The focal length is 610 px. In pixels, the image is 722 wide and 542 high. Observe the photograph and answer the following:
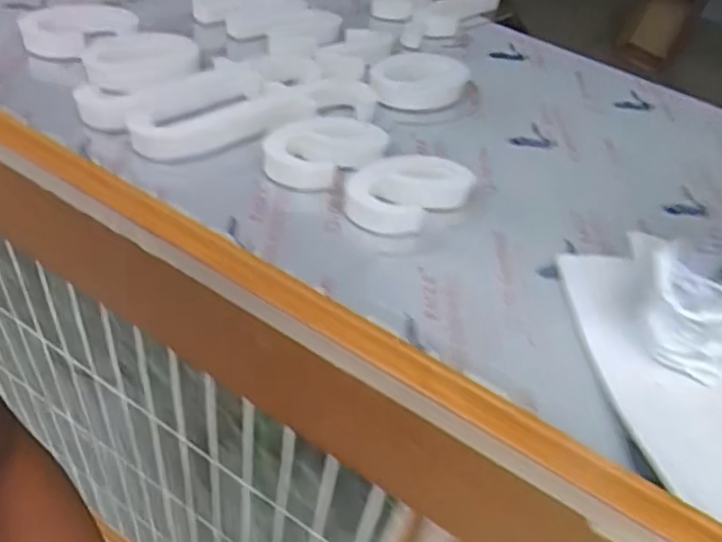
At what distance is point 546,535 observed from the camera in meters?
0.40

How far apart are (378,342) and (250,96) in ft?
1.37

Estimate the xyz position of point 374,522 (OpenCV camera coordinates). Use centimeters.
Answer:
(1.3, 23.8, 57.3)

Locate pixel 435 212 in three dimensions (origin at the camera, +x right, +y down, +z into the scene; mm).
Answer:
(78, -61, 634)

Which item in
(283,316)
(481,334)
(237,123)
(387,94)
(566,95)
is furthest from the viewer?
(566,95)

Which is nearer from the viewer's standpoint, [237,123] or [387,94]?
[237,123]

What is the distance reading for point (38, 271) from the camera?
2.114 ft

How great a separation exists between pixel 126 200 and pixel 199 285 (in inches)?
3.66

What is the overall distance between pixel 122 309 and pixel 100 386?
23.5cm

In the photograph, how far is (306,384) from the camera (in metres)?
0.46

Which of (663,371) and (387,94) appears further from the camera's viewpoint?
(387,94)

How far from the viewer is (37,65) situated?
736 mm

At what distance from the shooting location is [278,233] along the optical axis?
0.61 metres

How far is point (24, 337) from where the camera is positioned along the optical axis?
2.610ft

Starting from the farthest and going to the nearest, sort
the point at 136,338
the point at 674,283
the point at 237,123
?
the point at 237,123, the point at 136,338, the point at 674,283

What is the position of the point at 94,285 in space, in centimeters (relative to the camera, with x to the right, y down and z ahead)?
(-24.7, 1.4, 56.3)

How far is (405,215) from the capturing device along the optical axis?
589 millimetres

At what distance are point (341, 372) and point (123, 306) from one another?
252 mm

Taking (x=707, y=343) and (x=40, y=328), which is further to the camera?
(x=40, y=328)

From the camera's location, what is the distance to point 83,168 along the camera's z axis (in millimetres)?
484

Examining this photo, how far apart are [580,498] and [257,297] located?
243 mm

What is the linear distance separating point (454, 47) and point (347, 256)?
447mm

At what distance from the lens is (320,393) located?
459 mm
